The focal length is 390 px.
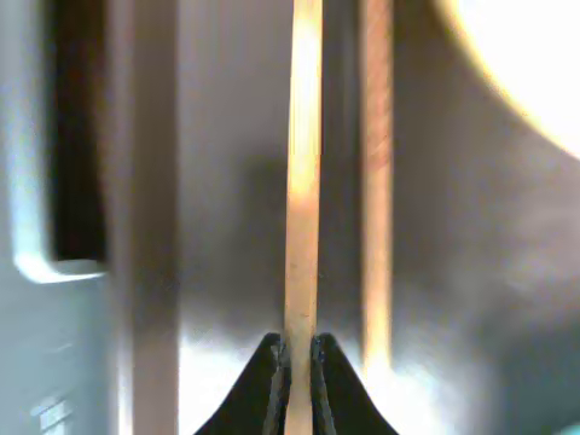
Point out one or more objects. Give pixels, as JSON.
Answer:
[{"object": "chopsticks", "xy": [305, 169]}]

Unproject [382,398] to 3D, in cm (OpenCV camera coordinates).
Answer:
(2.9, 5.6, 12.1)

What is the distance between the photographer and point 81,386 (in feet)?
0.368

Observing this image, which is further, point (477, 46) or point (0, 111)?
point (477, 46)

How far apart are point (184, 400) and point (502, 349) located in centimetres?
10.0

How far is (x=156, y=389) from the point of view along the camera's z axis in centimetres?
12.4

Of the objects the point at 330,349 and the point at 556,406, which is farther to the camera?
the point at 556,406

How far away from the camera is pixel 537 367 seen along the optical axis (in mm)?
117

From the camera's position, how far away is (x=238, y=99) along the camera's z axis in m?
0.122

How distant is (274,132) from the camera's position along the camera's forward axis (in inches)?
4.78

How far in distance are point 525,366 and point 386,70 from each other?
0.099 meters

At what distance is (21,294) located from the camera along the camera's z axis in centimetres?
9.3

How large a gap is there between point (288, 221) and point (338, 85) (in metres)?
0.044

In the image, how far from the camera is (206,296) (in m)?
0.124

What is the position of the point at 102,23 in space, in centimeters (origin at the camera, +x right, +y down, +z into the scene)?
(-6.0, -6.1, 12.4)

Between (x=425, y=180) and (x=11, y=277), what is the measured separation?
112mm

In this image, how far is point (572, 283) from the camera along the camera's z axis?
4.55 inches
